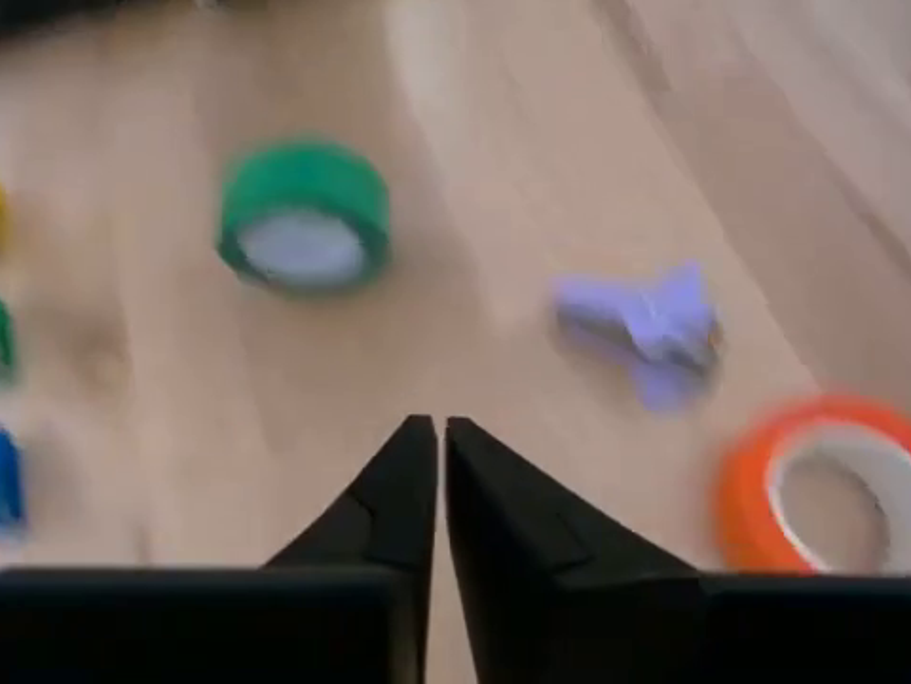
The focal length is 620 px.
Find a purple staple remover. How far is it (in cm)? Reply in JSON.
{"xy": [646, 323], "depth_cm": 18.5}
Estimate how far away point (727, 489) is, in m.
0.195
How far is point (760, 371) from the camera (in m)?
0.208
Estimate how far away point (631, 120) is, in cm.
25.5
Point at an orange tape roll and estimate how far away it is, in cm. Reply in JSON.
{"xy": [836, 491], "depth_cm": 19.1}
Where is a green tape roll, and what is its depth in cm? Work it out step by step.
Position in the image: (304, 215)
Edge pixels: (223, 216), (388, 216)
Span in the image = 388 - 223 = 165 px
Physical span ≈ 5.5 cm
Distance = focal length · physical span / span in the image = 620 · 5.5 / 165 = 20.7 cm
